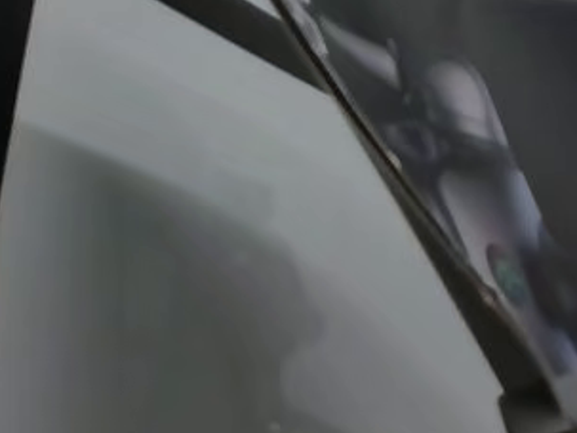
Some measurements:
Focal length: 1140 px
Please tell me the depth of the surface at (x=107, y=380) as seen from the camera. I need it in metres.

0.281 metres

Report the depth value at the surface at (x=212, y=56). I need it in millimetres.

324 millimetres

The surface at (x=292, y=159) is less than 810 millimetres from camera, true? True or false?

true

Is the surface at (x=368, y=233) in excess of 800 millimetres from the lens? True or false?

false

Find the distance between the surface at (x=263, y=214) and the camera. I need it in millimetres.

331 millimetres

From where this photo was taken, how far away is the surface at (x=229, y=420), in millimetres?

310 millimetres

